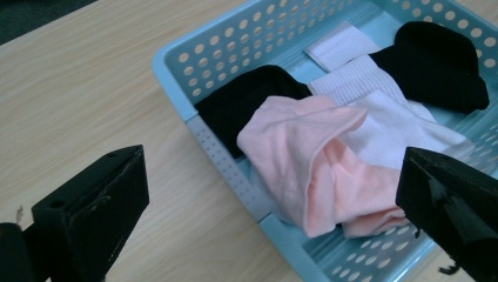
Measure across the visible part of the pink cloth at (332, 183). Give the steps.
True size ≈ 13.3 cm
Edge pixels: (285, 97), (361, 236)
Size in the image = sqrt((361 - 285)^2 + (236 - 97)^2) = 158 px
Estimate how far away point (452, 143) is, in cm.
20.6
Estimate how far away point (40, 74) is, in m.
0.291
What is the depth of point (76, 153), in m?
0.252
